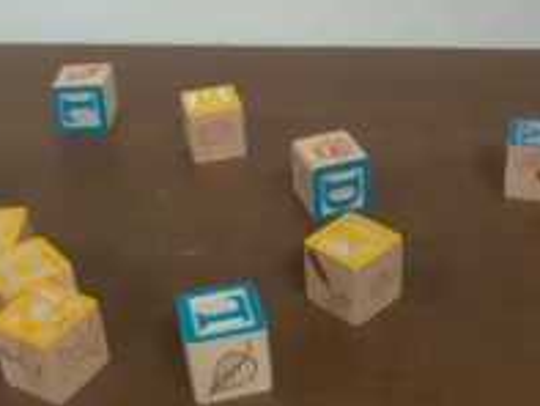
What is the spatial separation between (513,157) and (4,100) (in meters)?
0.332

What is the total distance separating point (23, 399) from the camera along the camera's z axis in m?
0.352

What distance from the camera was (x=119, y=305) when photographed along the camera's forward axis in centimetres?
39.8

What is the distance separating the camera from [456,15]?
603mm

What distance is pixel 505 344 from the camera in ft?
1.179

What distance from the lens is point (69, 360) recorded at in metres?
0.345

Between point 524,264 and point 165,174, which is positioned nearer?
point 524,264

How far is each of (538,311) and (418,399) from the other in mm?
75

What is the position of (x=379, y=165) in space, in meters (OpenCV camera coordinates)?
(0.060, -0.021, 0.484)

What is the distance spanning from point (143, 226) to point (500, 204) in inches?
7.06

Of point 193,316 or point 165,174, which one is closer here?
point 193,316

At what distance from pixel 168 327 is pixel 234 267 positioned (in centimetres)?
4.8

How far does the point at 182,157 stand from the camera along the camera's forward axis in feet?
1.661

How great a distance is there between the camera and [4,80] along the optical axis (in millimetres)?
611

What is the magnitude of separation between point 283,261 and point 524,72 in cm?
25.4

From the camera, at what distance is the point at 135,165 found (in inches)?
19.69

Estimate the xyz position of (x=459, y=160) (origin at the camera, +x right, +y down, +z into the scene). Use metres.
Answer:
(0.104, -0.024, 0.485)

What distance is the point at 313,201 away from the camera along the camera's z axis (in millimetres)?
437

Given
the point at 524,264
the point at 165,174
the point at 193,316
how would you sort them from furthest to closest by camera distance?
1. the point at 165,174
2. the point at 524,264
3. the point at 193,316

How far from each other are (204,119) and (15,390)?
18.8 centimetres

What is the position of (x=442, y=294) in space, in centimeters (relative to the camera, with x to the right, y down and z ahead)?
(7.6, 4.0, 38.9)

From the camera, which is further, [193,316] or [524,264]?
[524,264]

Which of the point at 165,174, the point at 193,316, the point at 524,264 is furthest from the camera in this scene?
the point at 165,174
